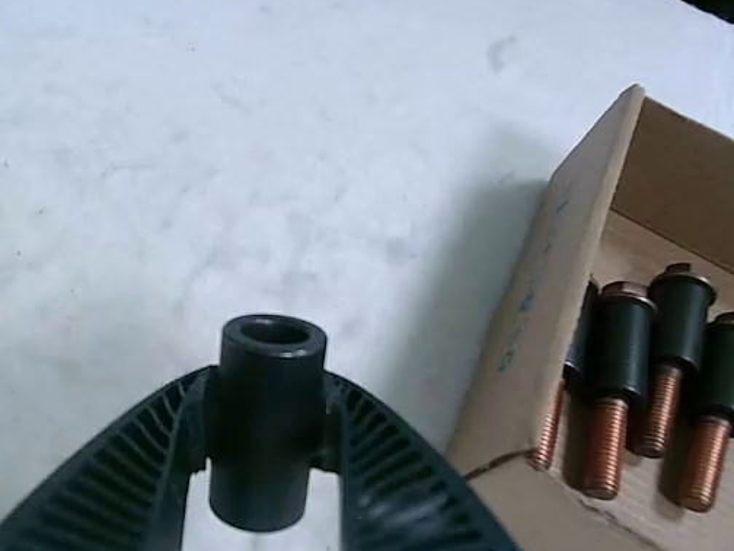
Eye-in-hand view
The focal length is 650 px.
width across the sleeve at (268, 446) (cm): 2
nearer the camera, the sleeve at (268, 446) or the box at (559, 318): sleeve
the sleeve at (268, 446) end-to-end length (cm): 4
